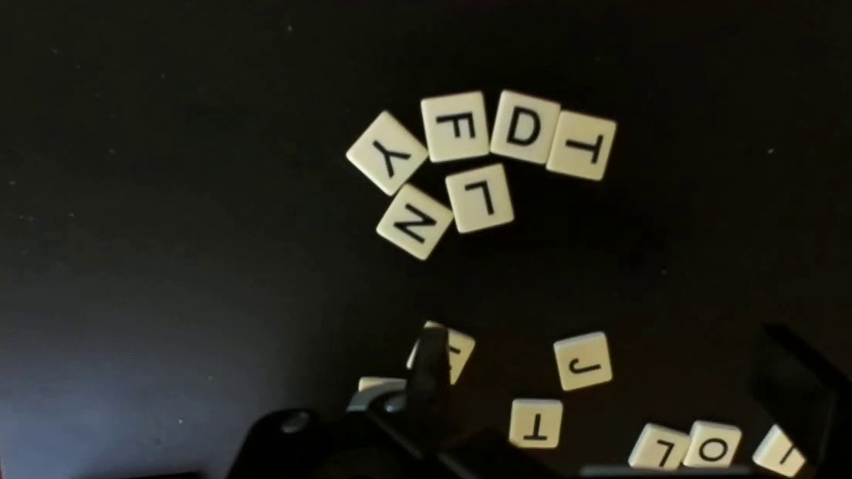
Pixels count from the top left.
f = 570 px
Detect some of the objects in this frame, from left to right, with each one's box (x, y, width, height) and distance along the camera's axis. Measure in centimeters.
- white letter tile: [347, 111, 81, 85], 17.7 cm
- white letter tile: [377, 184, 76, 77], 18.5 cm
- white letter tile: [421, 91, 68, 72], 17.6 cm
- white letter tile: [446, 164, 68, 69], 18.5 cm
- white letter tile: [491, 90, 70, 74], 17.8 cm
- white letter tile: [546, 111, 71, 69], 18.1 cm
- white letter tile: [553, 332, 59, 59], 20.6 cm
- white letter tile: [628, 423, 62, 48], 22.0 cm
- white letter tile: [683, 420, 59, 47], 22.1 cm

